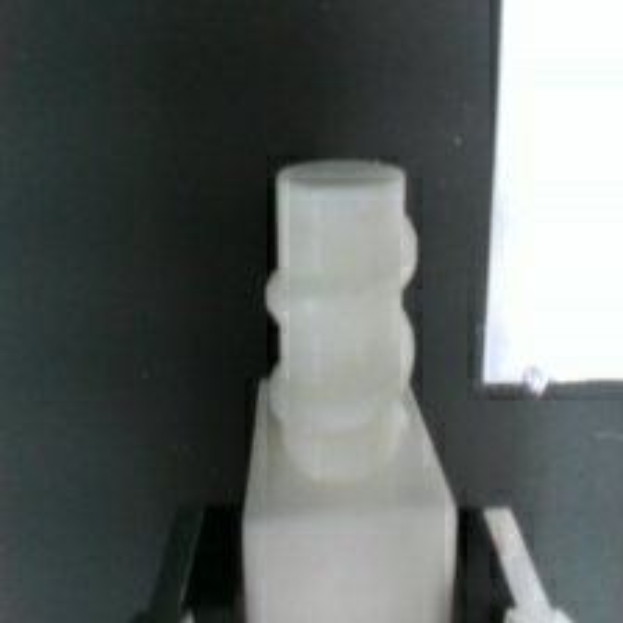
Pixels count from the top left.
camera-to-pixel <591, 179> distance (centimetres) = 9.3
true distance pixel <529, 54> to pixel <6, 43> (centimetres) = 10.3
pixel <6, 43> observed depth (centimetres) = 8.5
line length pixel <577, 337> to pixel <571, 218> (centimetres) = 1.5
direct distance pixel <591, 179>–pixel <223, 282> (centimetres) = 7.8
